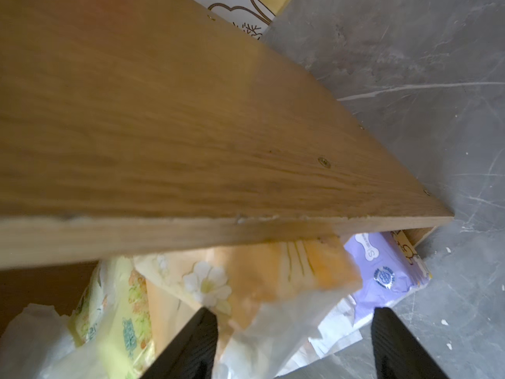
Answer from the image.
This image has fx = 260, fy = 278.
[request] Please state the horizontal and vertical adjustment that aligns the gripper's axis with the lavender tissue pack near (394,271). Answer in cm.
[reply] Right by 7.6 centimetres, then down by 6.0 centimetres
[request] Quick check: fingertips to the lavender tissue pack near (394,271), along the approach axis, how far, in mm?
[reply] 81 millimetres
